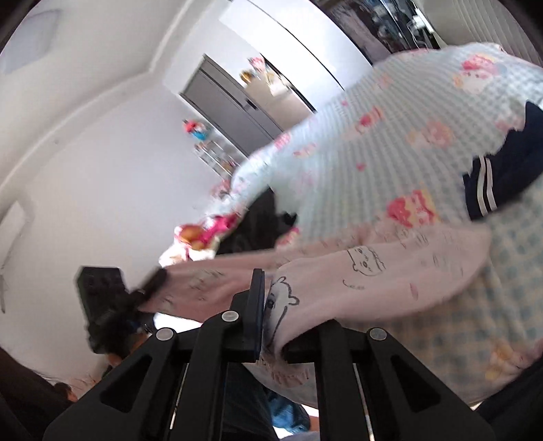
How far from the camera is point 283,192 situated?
0.881 metres

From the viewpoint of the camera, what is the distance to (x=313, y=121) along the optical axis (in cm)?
111.9

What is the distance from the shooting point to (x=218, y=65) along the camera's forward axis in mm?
2280

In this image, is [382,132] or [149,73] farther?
[149,73]

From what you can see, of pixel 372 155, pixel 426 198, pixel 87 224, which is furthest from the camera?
pixel 87 224

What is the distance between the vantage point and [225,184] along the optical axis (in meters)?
2.707

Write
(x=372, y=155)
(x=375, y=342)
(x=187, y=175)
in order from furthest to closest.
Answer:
(x=187, y=175), (x=372, y=155), (x=375, y=342)

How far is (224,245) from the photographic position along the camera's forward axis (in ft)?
2.077

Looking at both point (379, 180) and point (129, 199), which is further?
point (129, 199)

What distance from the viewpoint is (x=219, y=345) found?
0.062 meters

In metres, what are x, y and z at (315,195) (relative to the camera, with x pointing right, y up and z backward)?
(0.142, 0.079, -0.666)

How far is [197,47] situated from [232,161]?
1.861m

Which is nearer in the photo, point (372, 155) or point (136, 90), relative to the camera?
point (372, 155)

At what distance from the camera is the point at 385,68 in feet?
2.490

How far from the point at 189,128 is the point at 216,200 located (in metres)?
1.320

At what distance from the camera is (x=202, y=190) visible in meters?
2.796

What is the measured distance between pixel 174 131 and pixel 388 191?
307.5 cm

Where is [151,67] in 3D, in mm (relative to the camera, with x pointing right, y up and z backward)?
(-1866, 2406, -2262)

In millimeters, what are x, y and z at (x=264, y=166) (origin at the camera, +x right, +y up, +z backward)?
(-42, 348, -1344)

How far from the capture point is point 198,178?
2.793 meters

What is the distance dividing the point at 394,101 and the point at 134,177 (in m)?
2.627

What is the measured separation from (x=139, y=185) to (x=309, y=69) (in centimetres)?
228.5

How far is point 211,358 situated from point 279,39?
2314mm
